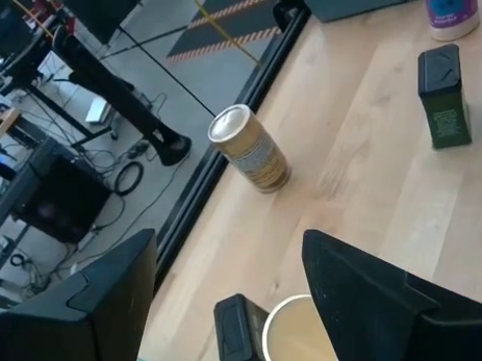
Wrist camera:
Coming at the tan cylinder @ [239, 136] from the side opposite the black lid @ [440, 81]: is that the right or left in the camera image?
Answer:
Left.
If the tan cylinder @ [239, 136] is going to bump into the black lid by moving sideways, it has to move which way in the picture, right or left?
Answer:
Right.
